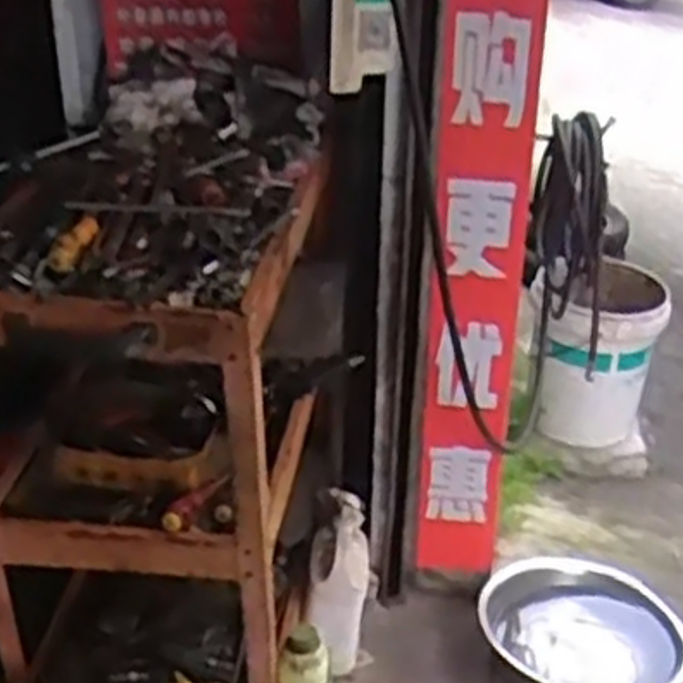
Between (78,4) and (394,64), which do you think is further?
(78,4)

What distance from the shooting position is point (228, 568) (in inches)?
57.89

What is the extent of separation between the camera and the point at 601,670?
1.91 m

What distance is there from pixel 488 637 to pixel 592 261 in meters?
0.68

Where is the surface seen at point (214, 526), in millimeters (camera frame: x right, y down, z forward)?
(-162, 238, 1471)

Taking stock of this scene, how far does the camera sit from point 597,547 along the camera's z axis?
238.7 centimetres

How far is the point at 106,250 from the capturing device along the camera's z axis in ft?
4.48

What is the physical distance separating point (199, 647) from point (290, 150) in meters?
0.75

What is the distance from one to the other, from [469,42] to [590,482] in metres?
1.44

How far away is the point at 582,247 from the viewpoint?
1.95m

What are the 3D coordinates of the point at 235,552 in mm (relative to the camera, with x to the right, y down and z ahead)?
(-135, 269, 1452)

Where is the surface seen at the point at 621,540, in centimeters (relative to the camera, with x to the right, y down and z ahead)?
(61.6, 43.6, 243.9)

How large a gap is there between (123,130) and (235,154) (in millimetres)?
178

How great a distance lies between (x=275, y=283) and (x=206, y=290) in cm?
13.9

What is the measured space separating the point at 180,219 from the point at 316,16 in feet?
1.67

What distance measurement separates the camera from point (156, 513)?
1540 millimetres

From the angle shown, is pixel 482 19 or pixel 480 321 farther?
pixel 480 321

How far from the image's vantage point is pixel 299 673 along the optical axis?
1554 millimetres

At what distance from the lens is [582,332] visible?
279.9cm

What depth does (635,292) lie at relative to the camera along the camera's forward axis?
2.90m

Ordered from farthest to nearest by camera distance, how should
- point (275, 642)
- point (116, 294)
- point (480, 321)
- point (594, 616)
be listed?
point (594, 616)
point (480, 321)
point (275, 642)
point (116, 294)

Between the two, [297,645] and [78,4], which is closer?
[297,645]

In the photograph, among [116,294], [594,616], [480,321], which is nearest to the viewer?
[116,294]
